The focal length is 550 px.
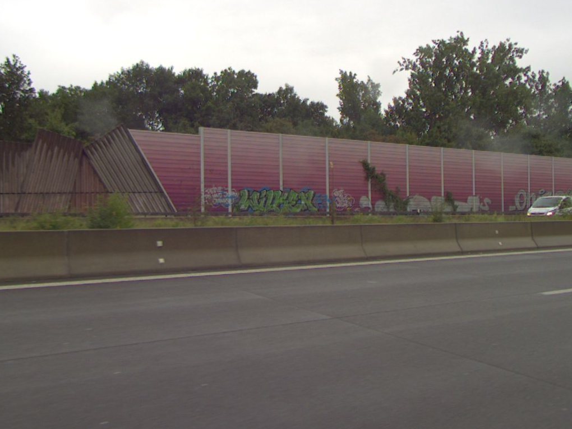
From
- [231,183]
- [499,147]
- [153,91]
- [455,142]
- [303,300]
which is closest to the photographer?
[303,300]

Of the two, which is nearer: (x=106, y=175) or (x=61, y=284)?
(x=61, y=284)

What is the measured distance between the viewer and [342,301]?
7707mm

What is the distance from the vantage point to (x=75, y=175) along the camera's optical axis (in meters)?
30.3

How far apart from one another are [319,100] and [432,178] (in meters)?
30.2

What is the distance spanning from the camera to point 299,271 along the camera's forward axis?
10.4 metres

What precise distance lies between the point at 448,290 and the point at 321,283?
199 centimetres

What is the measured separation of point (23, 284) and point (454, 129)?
5174cm

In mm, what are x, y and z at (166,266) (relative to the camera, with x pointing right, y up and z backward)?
(-2300, -954, -10501)

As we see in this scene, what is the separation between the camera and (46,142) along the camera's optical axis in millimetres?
29093

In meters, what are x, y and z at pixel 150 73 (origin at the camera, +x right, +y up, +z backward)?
(-17.95, 17.83, -70.86)

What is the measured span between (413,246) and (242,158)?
23.1 m

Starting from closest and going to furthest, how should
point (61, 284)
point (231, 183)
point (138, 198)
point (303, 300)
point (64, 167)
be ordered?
1. point (303, 300)
2. point (61, 284)
3. point (64, 167)
4. point (138, 198)
5. point (231, 183)

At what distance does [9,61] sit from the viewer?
3469 cm

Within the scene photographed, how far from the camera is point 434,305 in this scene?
7736 millimetres

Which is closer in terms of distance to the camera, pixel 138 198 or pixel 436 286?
pixel 436 286

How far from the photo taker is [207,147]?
115 ft

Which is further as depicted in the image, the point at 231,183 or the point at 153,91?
the point at 153,91

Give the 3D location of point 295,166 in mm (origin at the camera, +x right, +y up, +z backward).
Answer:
(594, 3253, -38862)

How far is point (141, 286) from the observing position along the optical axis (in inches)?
334

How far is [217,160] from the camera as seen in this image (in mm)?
35401

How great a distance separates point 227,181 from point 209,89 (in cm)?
3747

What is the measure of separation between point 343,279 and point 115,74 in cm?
6813
